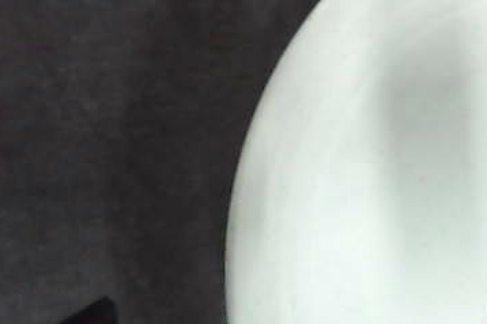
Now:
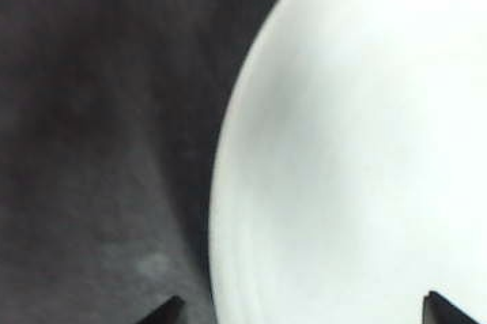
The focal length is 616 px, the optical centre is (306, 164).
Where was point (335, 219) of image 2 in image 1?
out of view
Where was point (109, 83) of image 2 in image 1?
out of view
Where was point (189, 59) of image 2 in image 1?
out of view
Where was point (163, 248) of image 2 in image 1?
out of view
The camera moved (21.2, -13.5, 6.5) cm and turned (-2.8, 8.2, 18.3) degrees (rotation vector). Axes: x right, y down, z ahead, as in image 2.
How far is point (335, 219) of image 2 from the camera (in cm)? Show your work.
Match in image 1: out of view, so can't triangulate
Estimated depth ≈ 19.7 cm
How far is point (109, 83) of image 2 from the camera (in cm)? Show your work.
Match in image 1: out of view, so can't triangulate
Estimated depth ≈ 18.0 cm
